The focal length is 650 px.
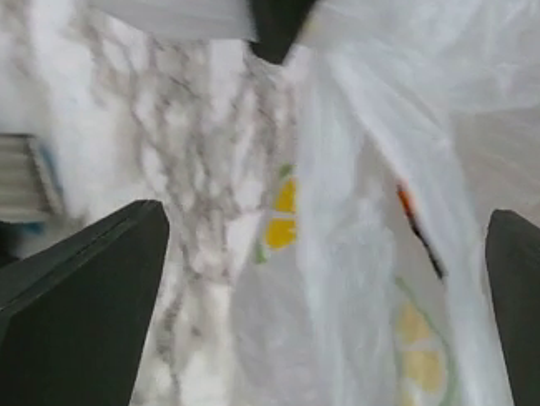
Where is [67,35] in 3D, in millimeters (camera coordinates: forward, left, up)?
(488, 148, 123)

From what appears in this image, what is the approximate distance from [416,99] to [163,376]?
276 mm

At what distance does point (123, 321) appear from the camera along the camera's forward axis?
5.12 inches

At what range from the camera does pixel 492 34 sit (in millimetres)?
244

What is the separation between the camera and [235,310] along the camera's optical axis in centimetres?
42.8

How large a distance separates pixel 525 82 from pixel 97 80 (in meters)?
0.322

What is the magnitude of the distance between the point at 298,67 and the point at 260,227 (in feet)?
0.384

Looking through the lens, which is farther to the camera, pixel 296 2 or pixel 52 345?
pixel 296 2

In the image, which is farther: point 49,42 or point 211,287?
point 49,42

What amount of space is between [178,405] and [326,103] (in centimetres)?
25.7

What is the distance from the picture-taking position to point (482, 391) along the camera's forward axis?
0.691ft

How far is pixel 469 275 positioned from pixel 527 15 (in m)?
0.108

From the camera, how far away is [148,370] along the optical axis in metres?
0.439

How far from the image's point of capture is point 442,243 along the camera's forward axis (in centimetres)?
22.4

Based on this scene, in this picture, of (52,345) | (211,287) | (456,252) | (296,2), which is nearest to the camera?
(52,345)

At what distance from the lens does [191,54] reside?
46.4 cm

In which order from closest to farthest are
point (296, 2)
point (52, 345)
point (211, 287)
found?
point (52, 345), point (296, 2), point (211, 287)

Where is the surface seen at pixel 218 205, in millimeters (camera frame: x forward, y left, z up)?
(444, 33, -1)

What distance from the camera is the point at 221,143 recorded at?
0.450 metres

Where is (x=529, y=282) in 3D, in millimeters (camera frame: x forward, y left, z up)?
(112, -46, -14)

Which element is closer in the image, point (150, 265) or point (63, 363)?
point (63, 363)

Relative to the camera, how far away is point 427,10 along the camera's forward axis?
0.801ft

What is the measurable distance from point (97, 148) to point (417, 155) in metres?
0.294
